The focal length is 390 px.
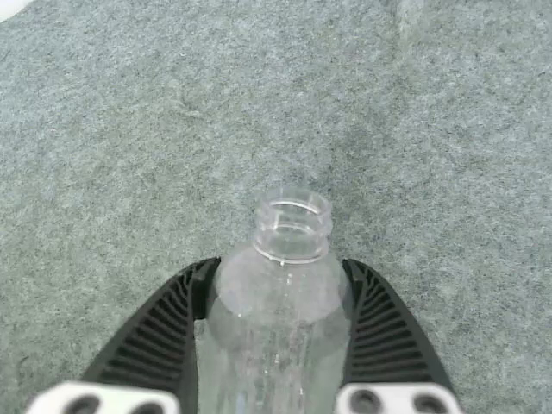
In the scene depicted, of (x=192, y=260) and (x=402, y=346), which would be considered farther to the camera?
(x=192, y=260)

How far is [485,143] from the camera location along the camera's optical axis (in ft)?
0.710

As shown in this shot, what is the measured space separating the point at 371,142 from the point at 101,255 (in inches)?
7.10

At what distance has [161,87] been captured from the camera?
0.908 ft

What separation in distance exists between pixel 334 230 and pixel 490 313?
0.086 meters

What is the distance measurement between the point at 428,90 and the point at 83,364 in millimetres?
260

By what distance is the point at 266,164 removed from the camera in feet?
0.788

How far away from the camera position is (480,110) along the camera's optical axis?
223 millimetres

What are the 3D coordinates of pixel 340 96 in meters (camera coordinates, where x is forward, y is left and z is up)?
(0.246, -0.036, 0.070)

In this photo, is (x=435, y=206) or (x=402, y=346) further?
(x=435, y=206)

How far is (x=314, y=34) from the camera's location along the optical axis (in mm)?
264

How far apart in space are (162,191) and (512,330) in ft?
0.686

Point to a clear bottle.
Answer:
(285, 294)

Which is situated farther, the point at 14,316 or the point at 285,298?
the point at 14,316

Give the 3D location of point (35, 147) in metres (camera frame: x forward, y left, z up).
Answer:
(0.283, 0.180, 0.044)

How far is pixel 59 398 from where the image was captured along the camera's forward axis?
7.2 cm

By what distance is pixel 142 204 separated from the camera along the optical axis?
25.0 centimetres

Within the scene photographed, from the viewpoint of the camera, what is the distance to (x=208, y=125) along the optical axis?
0.258m
